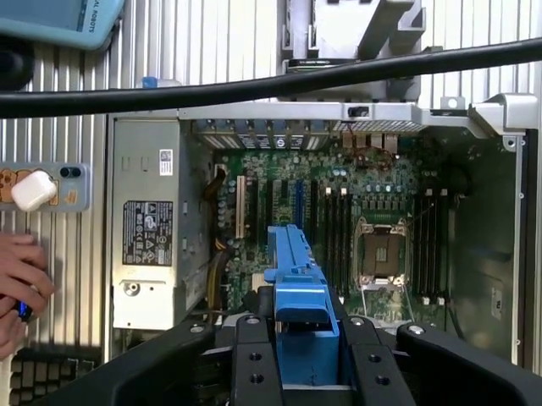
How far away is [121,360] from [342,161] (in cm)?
41.9

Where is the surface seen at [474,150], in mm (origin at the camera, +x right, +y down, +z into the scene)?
(237, -66, 383)

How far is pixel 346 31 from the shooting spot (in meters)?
0.476

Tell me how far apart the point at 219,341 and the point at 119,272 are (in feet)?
0.857

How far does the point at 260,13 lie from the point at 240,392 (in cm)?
52.9

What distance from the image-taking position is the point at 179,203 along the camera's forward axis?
334 mm

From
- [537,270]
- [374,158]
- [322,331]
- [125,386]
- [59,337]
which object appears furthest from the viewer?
[59,337]

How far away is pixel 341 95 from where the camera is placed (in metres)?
0.484

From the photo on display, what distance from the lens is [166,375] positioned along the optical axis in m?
0.089

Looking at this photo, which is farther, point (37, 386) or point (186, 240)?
point (37, 386)

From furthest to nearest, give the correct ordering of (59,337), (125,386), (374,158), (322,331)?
1. (59,337)
2. (374,158)
3. (322,331)
4. (125,386)

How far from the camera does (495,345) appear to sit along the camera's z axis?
13.66 inches

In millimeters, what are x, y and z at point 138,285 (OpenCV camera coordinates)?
(-131, 78, 329)

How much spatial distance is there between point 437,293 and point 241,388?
1.496 ft

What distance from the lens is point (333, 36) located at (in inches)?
18.76

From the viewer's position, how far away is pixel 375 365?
8.2 centimetres

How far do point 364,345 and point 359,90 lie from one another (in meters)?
0.453

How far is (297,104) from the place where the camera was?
318 mm

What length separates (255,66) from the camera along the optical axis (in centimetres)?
48.8

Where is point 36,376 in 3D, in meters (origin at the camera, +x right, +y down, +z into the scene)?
(-0.334, 0.244, 0.471)

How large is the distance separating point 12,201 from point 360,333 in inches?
22.69

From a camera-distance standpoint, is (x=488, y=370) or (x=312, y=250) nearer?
(x=488, y=370)

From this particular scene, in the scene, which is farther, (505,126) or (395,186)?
(395,186)
